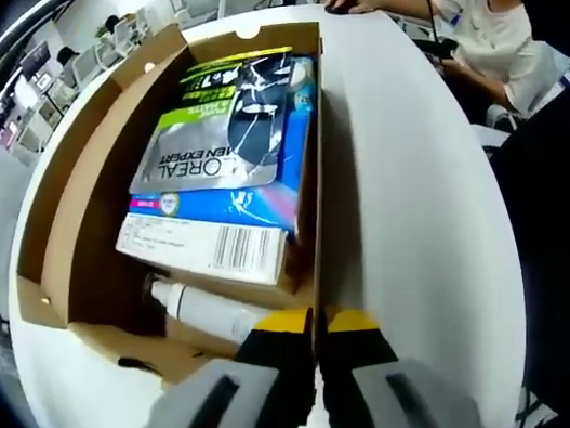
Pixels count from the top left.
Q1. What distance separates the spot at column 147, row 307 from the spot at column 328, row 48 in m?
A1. 0.430 metres

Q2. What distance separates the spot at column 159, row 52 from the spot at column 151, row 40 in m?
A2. 0.022 metres

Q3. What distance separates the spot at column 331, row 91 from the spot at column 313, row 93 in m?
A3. 0.104 metres

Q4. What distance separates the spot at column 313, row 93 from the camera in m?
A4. Roughly 0.168 metres from the viewpoint.

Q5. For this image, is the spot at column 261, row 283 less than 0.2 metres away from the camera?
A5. yes

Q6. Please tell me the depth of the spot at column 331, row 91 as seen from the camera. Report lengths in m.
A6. Maybe 0.250 metres.

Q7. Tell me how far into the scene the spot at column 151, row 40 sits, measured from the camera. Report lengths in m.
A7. Approximately 0.190 metres.

